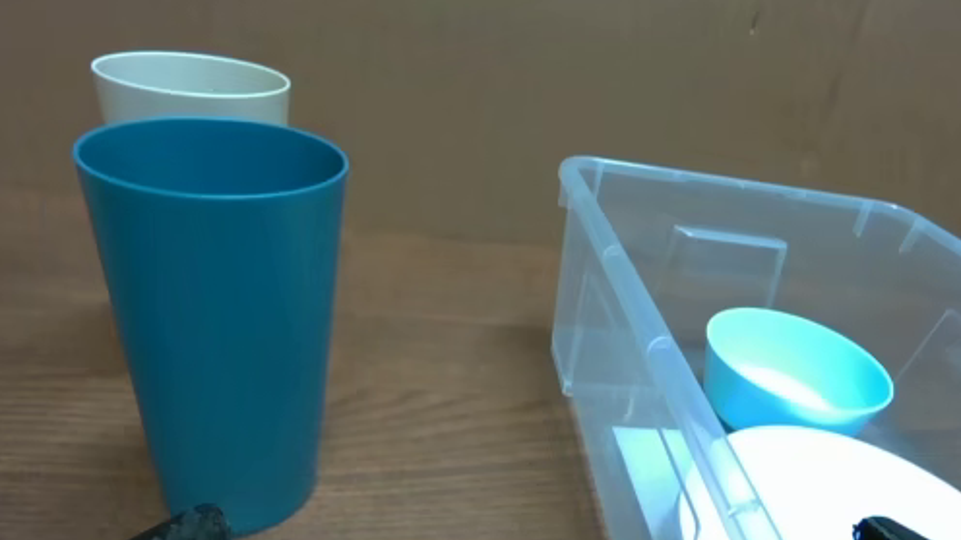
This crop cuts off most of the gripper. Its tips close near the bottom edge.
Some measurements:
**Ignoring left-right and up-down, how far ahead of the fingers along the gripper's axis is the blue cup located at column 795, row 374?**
308 millimetres.

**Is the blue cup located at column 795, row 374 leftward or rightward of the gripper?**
Right.

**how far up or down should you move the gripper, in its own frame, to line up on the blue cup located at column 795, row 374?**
Down by 159 millimetres.

